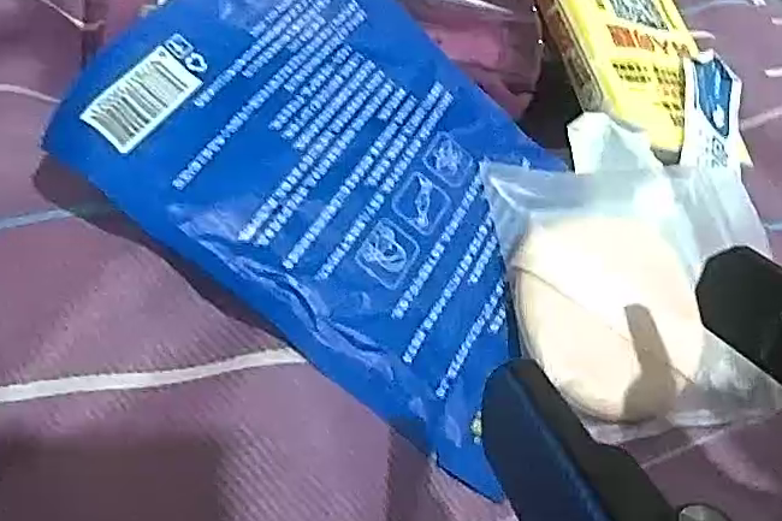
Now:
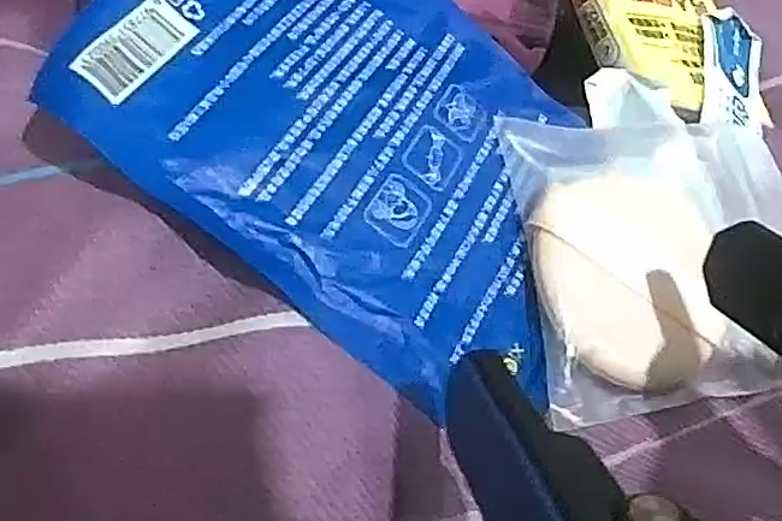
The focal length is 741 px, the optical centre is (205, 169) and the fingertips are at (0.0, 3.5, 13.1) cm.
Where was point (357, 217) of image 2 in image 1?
[349, 260]
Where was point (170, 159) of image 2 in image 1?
[174, 205]
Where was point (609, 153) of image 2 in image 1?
[589, 195]
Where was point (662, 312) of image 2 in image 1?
[638, 345]
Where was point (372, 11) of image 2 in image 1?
[365, 62]
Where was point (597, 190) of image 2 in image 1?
[577, 232]
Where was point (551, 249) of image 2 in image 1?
[532, 288]
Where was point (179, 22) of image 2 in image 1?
[183, 74]
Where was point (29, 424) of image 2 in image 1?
[33, 451]
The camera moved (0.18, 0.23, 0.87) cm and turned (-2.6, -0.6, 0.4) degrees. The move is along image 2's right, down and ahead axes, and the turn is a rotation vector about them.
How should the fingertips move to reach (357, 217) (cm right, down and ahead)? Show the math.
In image 1: (349, 260)
Lens distortion: small
Without the rotation = (349, 260) rotated by (2.6, 0.6, -0.4) degrees = (357, 225)
Shift in y = 225 - 217 = 8 px, too small to triangulate
Estimated depth ≈ 14.4 cm
Right of the camera = (x - centre x) * depth / focal length = (357 - 205) * 14.4 / 741 = 3.0 cm
Down from the camera = (y - centre y) * depth / focal length = (217 - 169) * 14.4 / 741 = 0.9 cm
Offset = (right, down, depth) - fingertips = (3.0, 0.9, 14.4) - (0.0, 3.5, 13.1) = (3.0, -2.6, 1.3) cm
Would the fingertips close on that exact spot? no
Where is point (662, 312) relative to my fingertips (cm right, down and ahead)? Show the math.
In image 1: (638, 345)
Lens distortion: too large to triangulate
Estimated depth ≈ 13.8 cm
Right of the camera ≈ 10.0 cm
Down from the camera ≈ 3.1 cm
Offset = (right, down, depth) - fingertips = (10.0, 3.1, 13.8) - (0.0, 3.5, 13.1) = (10.0, -0.4, 0.7) cm
Would the fingertips close on that exact spot? no
